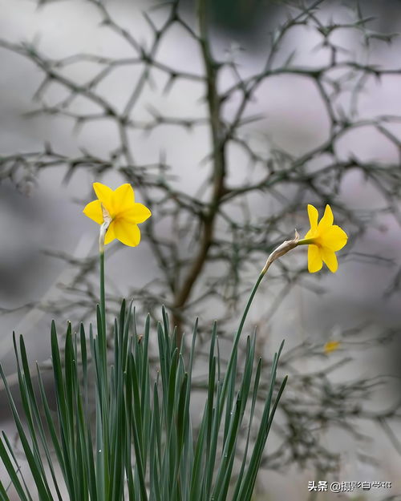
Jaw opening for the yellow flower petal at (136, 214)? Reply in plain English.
Best guess: 1.8 cm.
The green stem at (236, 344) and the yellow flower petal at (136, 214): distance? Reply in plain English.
About 14.6 cm apart.
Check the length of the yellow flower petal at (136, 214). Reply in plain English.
Maybe 2.6 cm.
